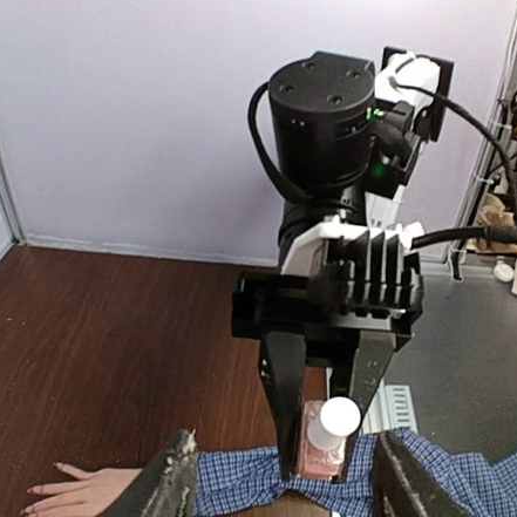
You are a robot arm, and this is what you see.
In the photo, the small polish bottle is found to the right of the gripper.
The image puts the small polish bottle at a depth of 0.14 m.
